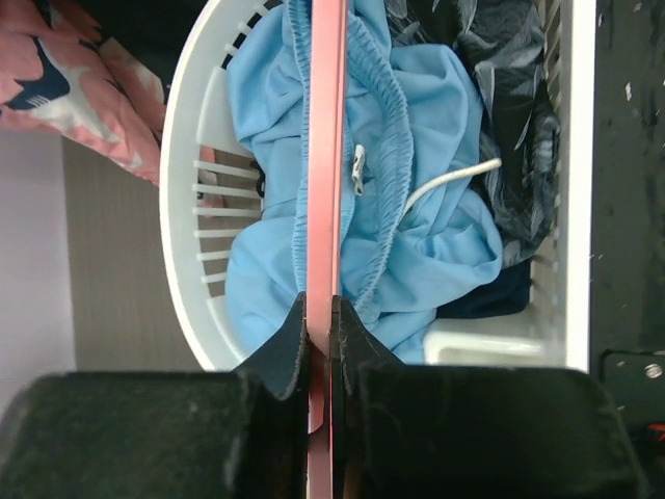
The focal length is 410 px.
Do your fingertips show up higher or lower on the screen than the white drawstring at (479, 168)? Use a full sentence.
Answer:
In the photo, the fingertips appear lower than the white drawstring at (479, 168).
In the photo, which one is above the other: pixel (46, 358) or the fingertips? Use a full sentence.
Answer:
The fingertips appear above pixel (46, 358) in the photo.
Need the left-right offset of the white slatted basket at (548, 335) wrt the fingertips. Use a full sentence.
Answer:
Laterally, the white slatted basket at (548, 335) lies away from the gripper tips by 15.5 cm right.
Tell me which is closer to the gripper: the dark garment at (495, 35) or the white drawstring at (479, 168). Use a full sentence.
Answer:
Of the dark garment at (495, 35) and the white drawstring at (479, 168), the manipulator's fingertips sit nearer to the white drawstring.
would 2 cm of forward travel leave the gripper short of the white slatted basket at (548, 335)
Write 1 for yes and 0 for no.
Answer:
1
